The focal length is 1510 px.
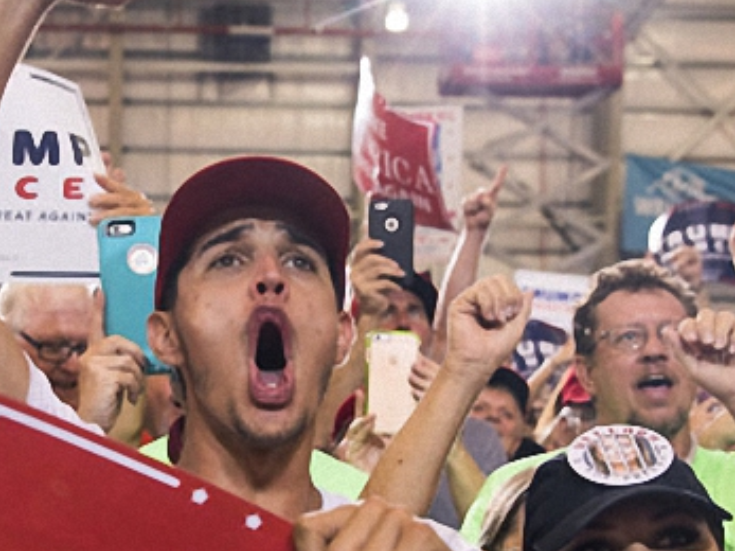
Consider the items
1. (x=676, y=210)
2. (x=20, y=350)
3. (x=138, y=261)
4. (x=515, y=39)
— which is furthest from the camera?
(x=515, y=39)

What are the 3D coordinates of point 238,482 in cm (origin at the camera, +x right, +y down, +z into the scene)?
(-17, 27, 200)

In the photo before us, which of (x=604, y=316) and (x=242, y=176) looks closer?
(x=242, y=176)

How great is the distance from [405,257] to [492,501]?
1732 millimetres

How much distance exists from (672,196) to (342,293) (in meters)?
15.8

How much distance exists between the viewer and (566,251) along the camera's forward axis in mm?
19275

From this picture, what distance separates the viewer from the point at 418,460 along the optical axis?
221 cm

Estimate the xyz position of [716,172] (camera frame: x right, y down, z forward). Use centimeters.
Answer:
(379, -111, 1744)

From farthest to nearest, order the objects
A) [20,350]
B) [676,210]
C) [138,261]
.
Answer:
1. [676,210]
2. [138,261]
3. [20,350]

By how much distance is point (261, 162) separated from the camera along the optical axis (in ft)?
6.82

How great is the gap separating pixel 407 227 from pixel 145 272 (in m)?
1.37

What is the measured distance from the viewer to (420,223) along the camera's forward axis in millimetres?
7172

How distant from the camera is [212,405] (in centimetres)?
198

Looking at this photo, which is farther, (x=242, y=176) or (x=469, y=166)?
(x=469, y=166)

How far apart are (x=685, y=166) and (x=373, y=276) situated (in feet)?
47.9

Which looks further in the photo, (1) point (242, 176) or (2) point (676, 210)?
(2) point (676, 210)

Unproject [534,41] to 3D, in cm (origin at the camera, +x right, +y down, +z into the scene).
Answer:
(183, -261, 1750)

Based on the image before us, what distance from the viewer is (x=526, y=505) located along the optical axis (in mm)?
2360

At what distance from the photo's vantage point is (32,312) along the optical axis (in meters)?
4.20

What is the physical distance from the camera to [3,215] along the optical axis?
159 inches

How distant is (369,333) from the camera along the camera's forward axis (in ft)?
14.1

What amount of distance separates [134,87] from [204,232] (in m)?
17.5

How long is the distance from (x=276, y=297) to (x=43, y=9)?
0.49 meters
